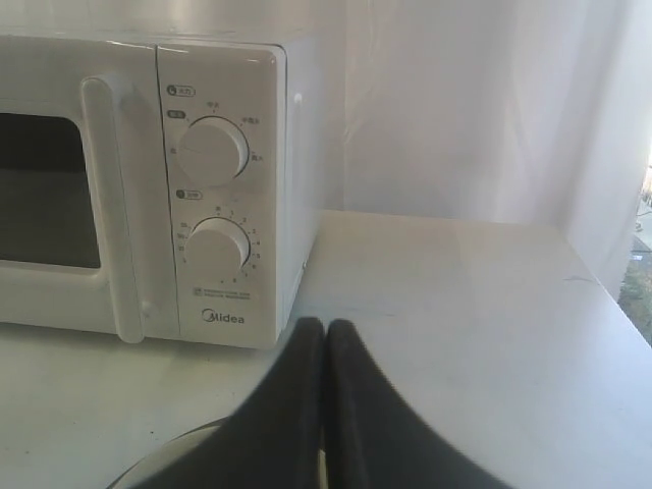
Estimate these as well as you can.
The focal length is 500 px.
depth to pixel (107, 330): 16.5 inches
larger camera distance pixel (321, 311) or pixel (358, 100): Pixel (358, 100)
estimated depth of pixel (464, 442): 13.7 inches
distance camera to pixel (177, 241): 14.7 inches
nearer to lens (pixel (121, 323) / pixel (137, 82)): Pixel (137, 82)
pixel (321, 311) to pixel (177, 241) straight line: 7.2 inches
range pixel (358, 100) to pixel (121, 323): 18.4 inches
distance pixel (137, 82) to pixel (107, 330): 8.3 inches
